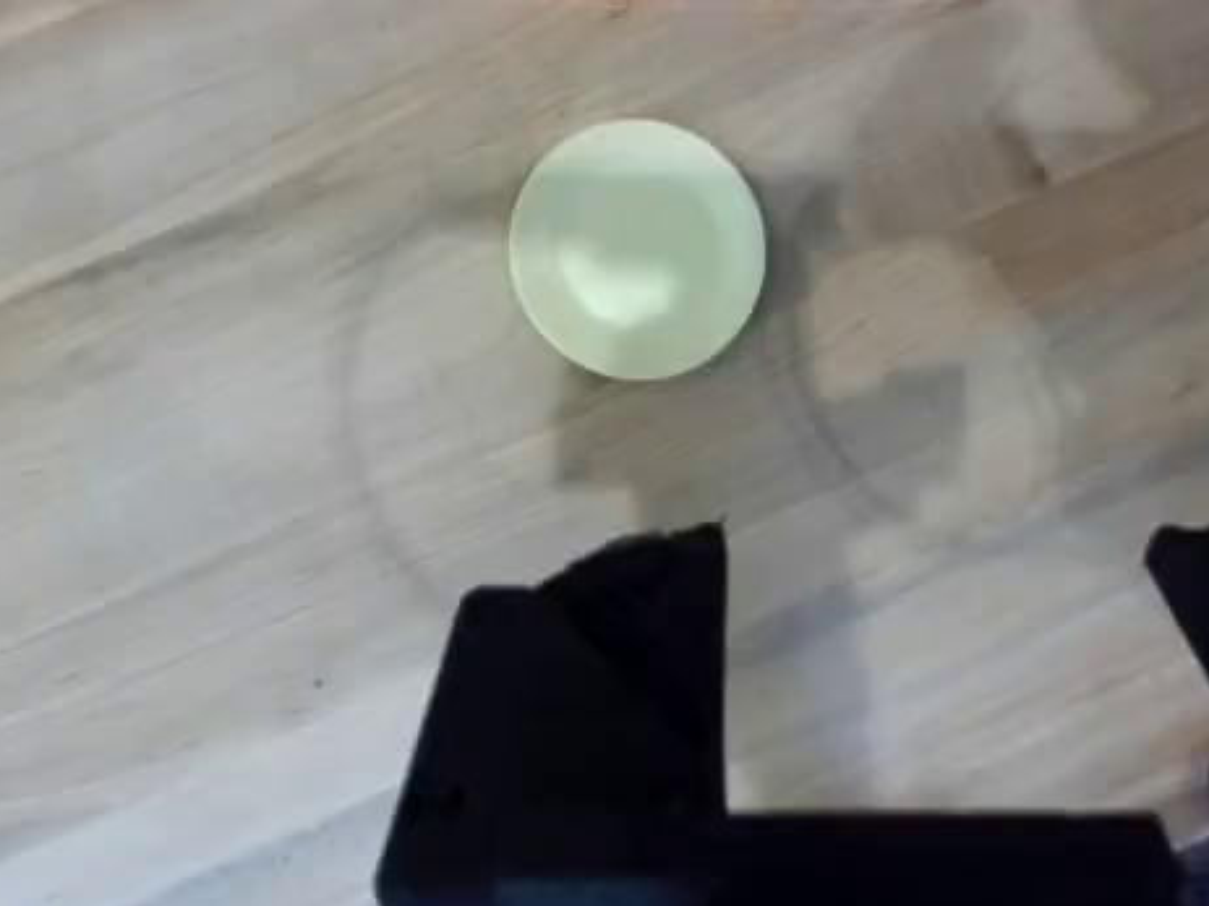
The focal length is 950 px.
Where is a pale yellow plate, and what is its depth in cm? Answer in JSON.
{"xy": [635, 220], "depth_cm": 43.2}
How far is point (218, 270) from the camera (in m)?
0.420
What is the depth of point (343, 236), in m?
0.423
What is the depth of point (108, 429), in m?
0.427
